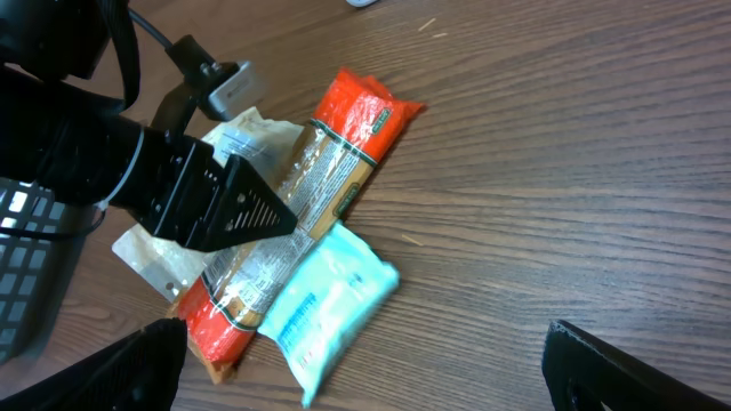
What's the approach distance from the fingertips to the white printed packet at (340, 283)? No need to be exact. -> Something like 0.16 m.
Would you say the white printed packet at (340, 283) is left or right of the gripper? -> For the white printed packet at (340, 283), it's left.
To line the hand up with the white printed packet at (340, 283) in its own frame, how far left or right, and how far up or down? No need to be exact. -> Move the gripper 0.02 m to the left and 0.10 m down.
